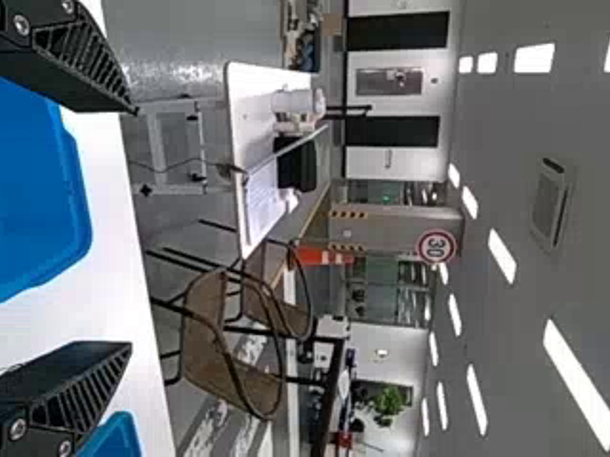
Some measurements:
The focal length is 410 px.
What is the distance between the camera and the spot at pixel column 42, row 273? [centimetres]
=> 35.4 cm
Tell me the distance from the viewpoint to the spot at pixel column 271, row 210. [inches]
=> 61.8 in
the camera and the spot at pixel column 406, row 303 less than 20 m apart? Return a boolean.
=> true
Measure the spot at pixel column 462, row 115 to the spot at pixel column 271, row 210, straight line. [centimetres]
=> 809.2 cm
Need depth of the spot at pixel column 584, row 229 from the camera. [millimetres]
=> 3428 mm
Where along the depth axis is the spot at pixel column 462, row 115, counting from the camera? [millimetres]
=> 8591 mm
